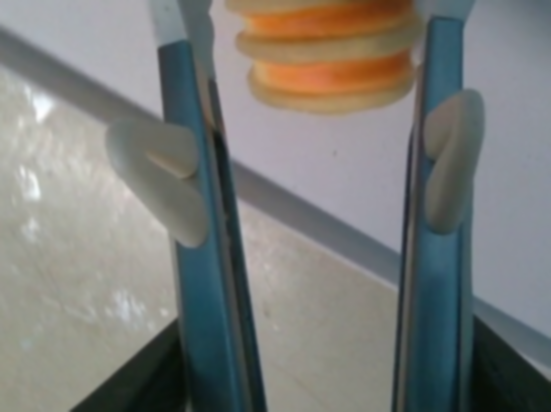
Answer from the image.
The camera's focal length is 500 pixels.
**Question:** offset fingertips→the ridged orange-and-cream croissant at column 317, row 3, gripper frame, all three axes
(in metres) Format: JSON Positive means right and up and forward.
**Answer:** {"right_m": -0.002, "up_m": 0.052, "forward_m": 0.057}

